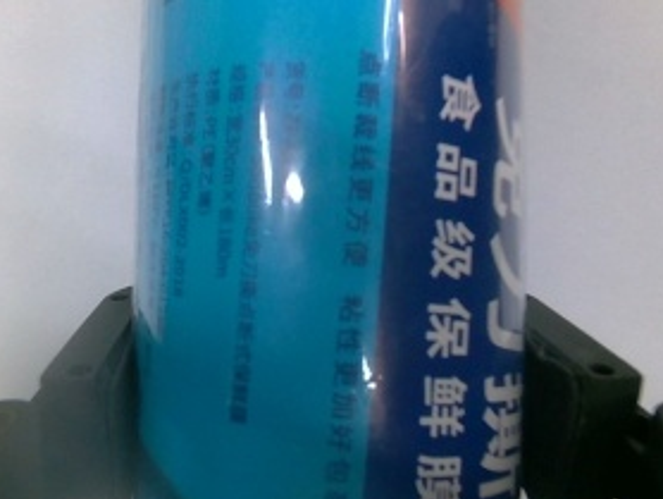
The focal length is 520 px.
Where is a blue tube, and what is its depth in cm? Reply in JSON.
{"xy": [327, 292], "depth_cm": 6.3}
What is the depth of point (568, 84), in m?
0.152
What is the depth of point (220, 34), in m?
0.068
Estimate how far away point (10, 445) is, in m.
0.062
